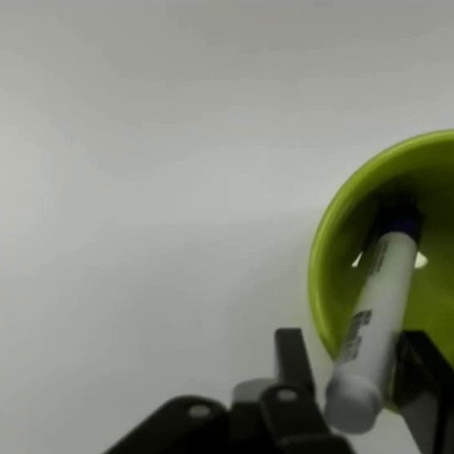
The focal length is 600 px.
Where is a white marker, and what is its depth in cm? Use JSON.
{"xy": [356, 389], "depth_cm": 15.0}
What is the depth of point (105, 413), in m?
0.278
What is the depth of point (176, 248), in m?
0.277
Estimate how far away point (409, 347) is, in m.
0.157
